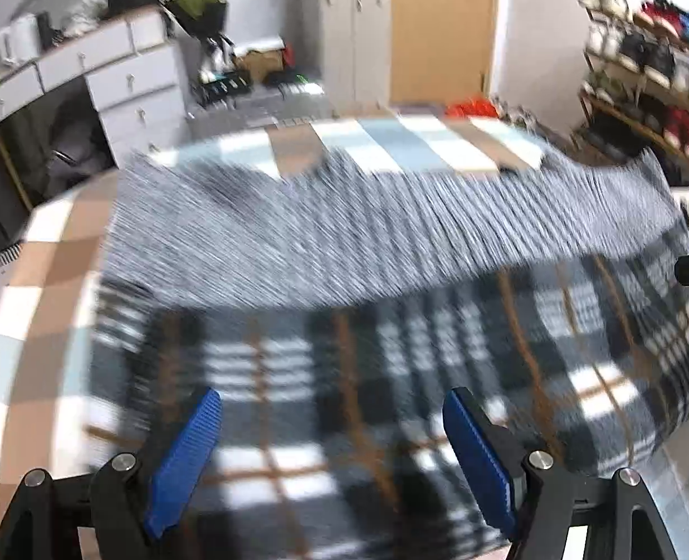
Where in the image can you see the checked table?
[52, 235]

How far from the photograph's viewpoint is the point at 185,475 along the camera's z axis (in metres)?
0.071

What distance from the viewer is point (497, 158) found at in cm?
37.2

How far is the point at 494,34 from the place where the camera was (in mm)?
1401

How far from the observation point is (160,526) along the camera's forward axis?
0.167 ft

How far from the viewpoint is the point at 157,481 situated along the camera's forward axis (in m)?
0.058

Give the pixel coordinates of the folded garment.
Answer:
(386, 369)

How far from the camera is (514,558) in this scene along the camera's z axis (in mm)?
39

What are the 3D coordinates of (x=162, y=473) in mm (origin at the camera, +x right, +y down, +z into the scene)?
(-42, 44, 61)

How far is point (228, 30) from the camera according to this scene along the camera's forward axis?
0.972 meters

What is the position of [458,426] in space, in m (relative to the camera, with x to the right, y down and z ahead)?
(0.035, 0.044, 0.093)

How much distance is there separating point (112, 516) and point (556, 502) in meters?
0.091

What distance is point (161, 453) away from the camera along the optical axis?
0.067 meters
